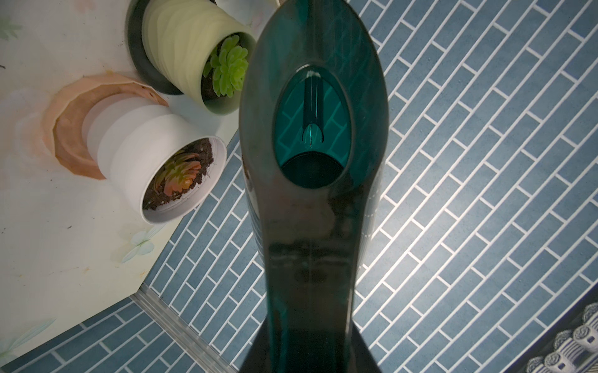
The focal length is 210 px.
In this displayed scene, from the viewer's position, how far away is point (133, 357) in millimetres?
528

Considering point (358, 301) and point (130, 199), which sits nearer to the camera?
point (130, 199)

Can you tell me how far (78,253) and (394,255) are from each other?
2.106 ft

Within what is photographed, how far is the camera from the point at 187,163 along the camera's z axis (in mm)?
270

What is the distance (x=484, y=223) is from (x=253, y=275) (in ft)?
1.936

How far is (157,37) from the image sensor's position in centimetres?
22.7

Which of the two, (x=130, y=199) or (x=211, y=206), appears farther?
(x=211, y=206)

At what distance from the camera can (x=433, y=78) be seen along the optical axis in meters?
0.485

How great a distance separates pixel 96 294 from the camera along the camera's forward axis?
46.7 cm

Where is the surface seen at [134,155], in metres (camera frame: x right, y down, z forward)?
(-0.172, -0.036, 0.215)

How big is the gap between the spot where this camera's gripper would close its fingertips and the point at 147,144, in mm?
228

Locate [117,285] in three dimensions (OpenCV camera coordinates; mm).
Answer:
(-456, 213, 516)

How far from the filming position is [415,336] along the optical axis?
543 mm

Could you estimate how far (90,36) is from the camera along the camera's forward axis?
208mm

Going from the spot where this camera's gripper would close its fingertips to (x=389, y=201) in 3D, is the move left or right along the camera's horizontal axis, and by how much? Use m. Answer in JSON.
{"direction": "right", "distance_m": 0.211}

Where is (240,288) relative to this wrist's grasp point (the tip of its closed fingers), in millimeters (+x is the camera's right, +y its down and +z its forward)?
(-180, 202, 502)

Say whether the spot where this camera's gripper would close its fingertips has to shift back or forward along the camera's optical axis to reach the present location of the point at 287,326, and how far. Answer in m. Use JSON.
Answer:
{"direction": "back", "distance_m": 0.033}

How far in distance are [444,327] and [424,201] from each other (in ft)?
0.998

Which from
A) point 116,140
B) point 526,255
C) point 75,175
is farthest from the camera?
point 526,255

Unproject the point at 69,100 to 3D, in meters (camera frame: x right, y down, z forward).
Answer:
(-0.244, -0.090, 0.220)

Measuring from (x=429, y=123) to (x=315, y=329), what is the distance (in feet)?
1.825

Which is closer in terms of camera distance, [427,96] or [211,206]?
[427,96]

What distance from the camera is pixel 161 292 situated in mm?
642

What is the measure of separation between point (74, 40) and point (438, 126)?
609 mm

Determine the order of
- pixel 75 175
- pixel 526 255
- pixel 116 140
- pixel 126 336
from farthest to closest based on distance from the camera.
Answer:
pixel 126 336
pixel 526 255
pixel 75 175
pixel 116 140

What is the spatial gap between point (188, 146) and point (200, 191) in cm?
8.5

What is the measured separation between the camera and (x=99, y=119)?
0.753 feet
